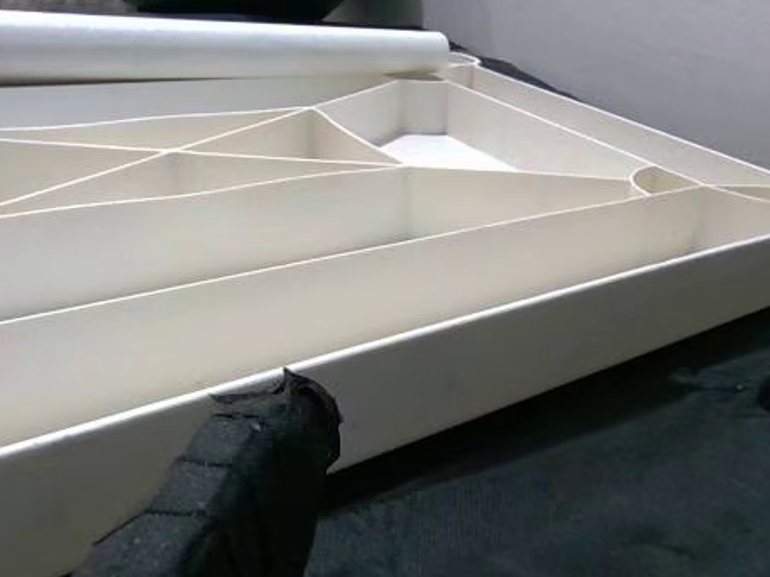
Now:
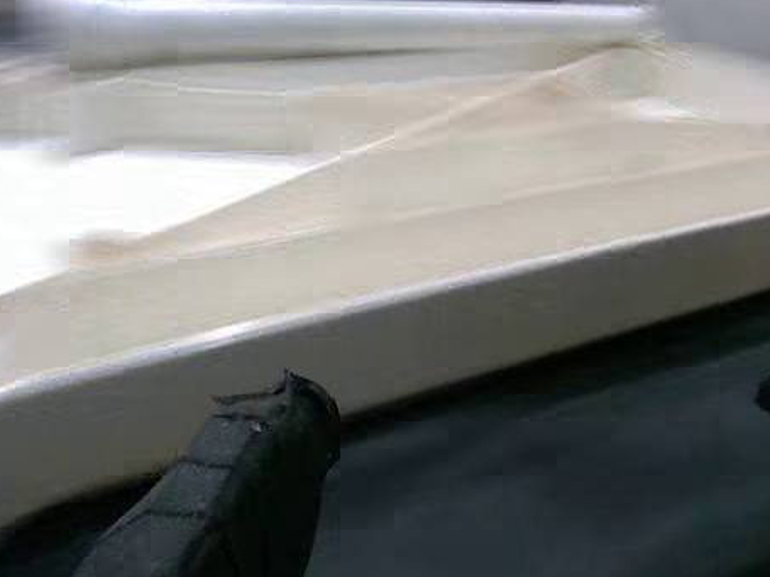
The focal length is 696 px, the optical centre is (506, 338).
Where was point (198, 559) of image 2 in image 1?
on the gripper
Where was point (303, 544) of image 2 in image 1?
on the gripper
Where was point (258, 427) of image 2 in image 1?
on the gripper
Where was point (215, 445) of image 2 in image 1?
on the gripper
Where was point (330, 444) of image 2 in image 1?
on the gripper
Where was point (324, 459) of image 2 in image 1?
on the gripper
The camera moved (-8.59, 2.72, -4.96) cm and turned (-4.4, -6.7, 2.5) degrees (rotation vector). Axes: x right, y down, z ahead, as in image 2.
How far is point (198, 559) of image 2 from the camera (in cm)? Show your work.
In image 1: it moves with the camera, so can't triangulate
Depth ≈ 6.2 cm
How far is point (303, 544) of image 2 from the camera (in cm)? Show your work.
In image 1: it moves with the camera, so can't triangulate
Depth ≈ 8.8 cm
